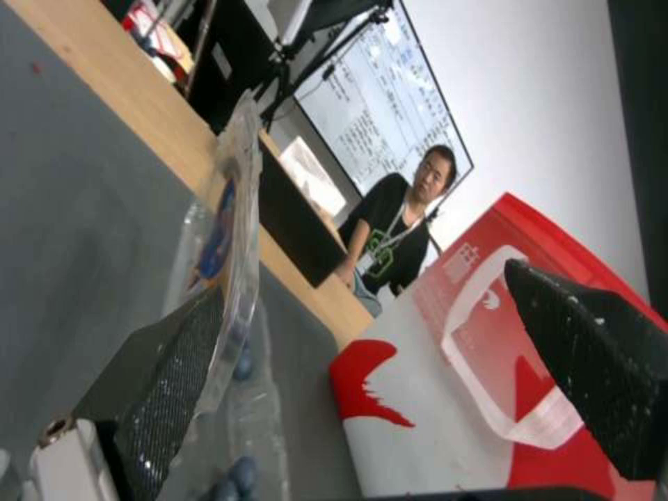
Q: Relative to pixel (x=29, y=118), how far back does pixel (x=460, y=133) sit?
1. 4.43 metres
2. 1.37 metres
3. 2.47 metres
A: 3. 2.47 metres
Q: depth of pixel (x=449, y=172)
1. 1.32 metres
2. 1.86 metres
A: 2. 1.86 metres
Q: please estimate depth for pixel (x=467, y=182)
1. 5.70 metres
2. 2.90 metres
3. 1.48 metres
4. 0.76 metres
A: 2. 2.90 metres
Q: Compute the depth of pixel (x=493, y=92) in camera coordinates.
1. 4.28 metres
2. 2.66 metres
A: 2. 2.66 metres
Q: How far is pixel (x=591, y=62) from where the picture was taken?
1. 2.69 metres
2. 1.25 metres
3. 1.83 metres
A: 1. 2.69 metres
